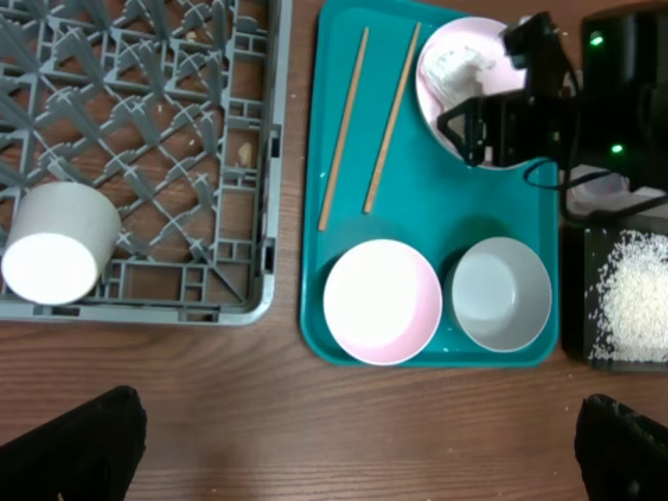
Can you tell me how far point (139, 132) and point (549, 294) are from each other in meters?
0.46

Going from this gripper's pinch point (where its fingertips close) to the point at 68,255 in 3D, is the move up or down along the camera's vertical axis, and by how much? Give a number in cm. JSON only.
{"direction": "up", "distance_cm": 3.1}

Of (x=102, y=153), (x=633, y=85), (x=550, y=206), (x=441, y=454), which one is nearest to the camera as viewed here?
(x=633, y=85)

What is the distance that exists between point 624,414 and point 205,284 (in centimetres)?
39.6

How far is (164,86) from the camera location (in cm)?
44.2

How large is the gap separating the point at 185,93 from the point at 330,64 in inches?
6.23

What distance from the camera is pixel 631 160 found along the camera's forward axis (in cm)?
32.9

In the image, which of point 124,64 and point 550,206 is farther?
point 550,206

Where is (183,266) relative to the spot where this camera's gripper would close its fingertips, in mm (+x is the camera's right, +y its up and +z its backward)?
(-144, 19, -331)

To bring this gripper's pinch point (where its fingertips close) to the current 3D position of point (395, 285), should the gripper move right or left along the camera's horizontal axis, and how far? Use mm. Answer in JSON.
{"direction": "right", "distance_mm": 59}

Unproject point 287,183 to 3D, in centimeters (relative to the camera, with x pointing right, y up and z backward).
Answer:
(-4.8, 7.0, -47.7)

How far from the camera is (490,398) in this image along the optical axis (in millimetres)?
500

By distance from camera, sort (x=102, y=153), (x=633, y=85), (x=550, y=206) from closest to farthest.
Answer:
(x=633, y=85), (x=102, y=153), (x=550, y=206)

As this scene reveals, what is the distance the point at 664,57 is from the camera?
296mm

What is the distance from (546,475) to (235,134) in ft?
1.68

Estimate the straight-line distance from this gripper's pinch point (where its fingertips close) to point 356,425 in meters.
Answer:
0.40

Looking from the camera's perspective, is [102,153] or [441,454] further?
[441,454]

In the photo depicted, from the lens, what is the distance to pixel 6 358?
40.7cm

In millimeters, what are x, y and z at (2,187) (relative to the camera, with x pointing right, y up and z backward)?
(-292, 56, -414)

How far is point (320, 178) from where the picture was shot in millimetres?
482

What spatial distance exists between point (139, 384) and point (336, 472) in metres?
0.21

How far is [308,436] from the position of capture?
1.488ft

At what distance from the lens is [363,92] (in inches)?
19.85

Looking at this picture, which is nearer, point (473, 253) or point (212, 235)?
point (212, 235)

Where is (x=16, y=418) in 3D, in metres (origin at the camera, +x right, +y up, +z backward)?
(-0.274, -0.145, -0.404)

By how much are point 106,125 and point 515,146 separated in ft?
1.25

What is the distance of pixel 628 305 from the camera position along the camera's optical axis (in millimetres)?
551
